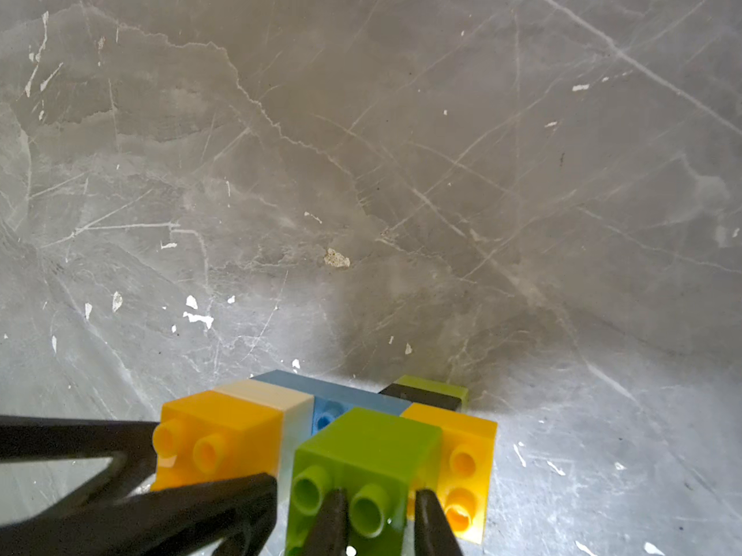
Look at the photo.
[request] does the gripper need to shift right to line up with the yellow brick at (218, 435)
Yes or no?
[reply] no
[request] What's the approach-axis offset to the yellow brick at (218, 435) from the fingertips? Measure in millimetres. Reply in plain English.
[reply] Measured along the approach axis, the fingertips are short of the yellow brick at (218, 435) by 11 mm.
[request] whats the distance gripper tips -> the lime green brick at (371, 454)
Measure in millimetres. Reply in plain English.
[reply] The straight-line distance between the gripper tips and the lime green brick at (371, 454) is 15 mm.
